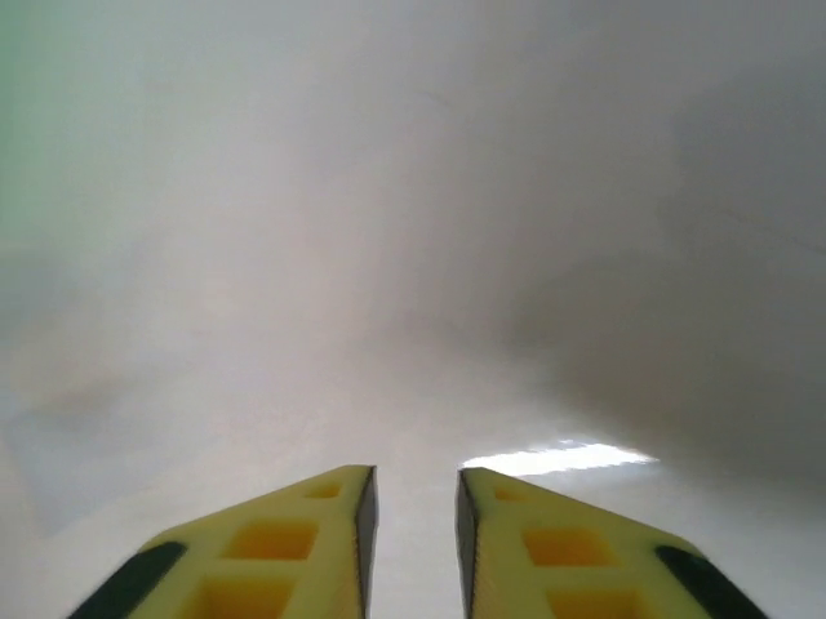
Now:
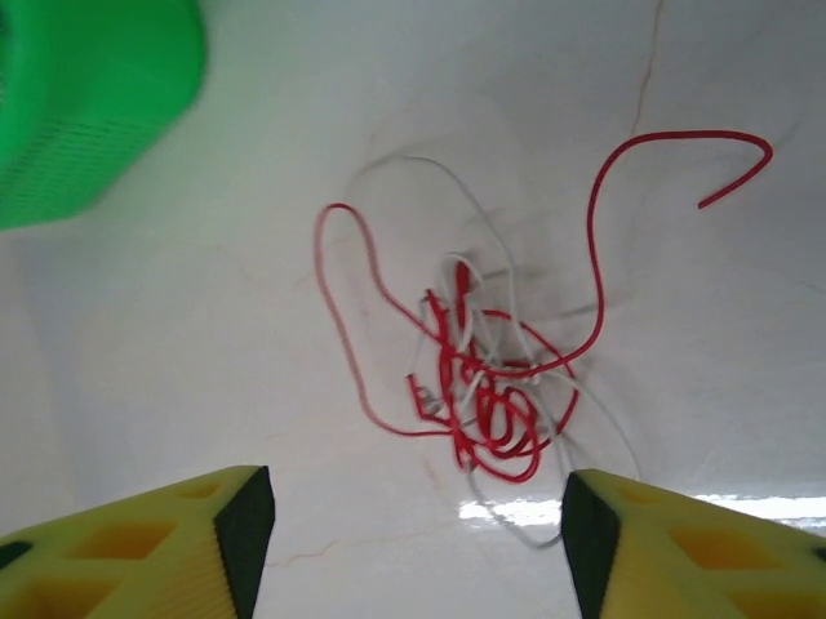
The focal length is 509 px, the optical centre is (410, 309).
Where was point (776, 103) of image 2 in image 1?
out of view
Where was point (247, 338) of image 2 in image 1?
[94, 375]
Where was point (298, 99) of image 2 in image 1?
[68, 51]
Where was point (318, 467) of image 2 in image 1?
hidden
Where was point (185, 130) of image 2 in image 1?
out of view
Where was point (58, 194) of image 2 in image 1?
out of view
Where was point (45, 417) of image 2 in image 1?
out of view
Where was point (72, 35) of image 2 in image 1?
out of view
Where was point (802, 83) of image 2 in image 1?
out of view
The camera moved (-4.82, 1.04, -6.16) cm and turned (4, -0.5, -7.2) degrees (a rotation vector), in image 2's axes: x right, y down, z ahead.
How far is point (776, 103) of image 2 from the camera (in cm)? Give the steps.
In image 1: out of view, so can't triangulate
Depth by eye ≈ 13.8 cm
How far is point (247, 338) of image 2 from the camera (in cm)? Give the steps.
In image 1: (94, 375)
Lens distortion: small
Corrected for the turn = (94, 375) rotated by (-4, 0.5, 7.2) degrees = (89, 371)
Disparity in x = 89 − 247 = -158 px
Pixels from centre = 89 − 410 = -321 px
Depth = (focal length × move right − pixels from centre × move ahead) ÷ disparity = (509 × (-4.82) − (-321) × (-6.16)) ÷ (-158) = (-2453.38 − 1977.36) ÷ (-158) = -4430.74 ÷ (-158) = 28.0 cm
